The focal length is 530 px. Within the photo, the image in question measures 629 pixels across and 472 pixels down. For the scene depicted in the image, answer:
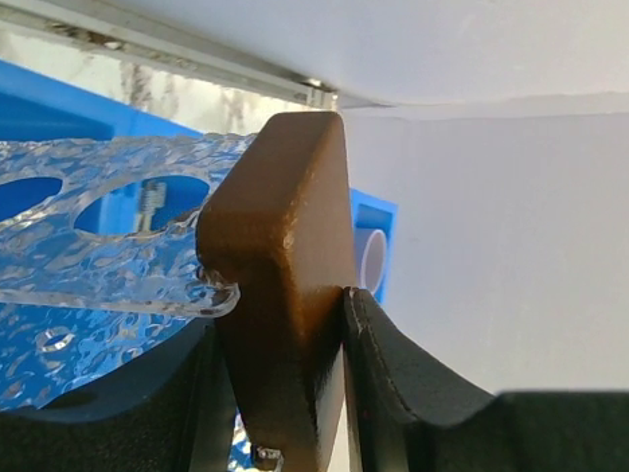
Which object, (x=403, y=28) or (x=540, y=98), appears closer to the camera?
(x=403, y=28)

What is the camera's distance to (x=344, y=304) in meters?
0.13

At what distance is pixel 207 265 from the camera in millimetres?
100

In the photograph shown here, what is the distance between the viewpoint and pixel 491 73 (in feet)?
1.66

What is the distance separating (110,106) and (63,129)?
3.7 cm

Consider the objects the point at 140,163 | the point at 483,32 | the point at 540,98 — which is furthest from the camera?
the point at 540,98

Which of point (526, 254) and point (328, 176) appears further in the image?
point (526, 254)

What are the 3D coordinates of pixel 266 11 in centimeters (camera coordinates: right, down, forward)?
(-3.4, -15.8, 36.9)

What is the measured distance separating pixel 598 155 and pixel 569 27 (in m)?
0.32

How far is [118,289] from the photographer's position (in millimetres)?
108

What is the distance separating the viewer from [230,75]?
533 millimetres

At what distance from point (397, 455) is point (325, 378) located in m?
0.08

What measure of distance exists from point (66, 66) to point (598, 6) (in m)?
0.33

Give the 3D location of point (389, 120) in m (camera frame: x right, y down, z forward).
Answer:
(0.103, -0.159, 0.725)

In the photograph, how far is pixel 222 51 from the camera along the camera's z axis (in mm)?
500

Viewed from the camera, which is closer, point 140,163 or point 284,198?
point 284,198

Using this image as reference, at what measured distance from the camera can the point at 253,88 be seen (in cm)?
56.7

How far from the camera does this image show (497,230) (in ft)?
2.22

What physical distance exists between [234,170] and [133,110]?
0.553ft

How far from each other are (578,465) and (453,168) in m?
0.69

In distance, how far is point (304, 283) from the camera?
10.7 cm

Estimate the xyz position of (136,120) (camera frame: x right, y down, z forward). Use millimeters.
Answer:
(-88, -57, 260)

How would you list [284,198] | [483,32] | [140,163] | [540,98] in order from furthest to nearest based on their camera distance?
[540,98], [483,32], [140,163], [284,198]
